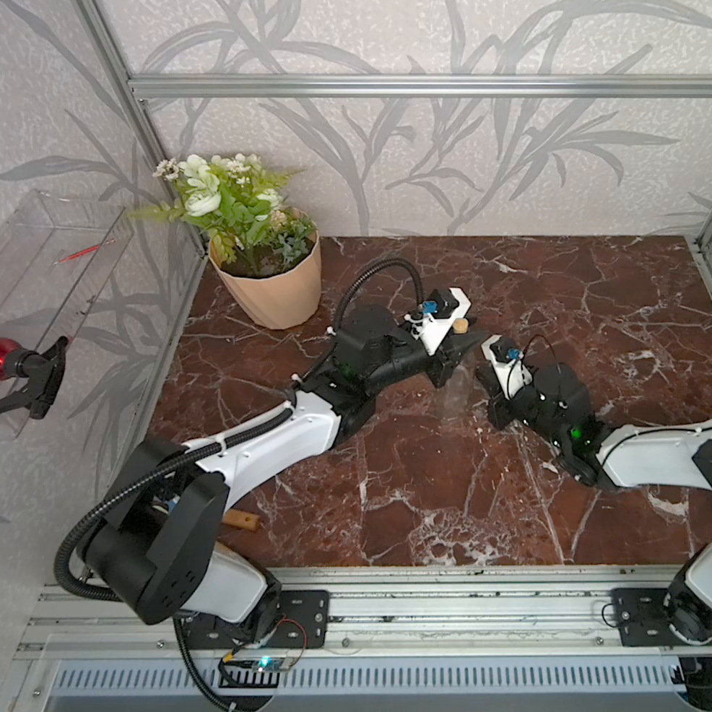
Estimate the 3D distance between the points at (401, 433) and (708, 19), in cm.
87.6
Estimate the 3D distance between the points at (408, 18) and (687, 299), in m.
0.791
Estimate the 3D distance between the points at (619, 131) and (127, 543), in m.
1.030
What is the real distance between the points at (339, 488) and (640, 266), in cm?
79.2
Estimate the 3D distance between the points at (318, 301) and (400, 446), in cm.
36.4
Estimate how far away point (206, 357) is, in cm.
103.6
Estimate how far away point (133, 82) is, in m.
0.948
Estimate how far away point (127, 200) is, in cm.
100.3
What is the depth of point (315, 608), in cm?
75.3
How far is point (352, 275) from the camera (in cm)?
117.2
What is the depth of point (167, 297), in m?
1.150
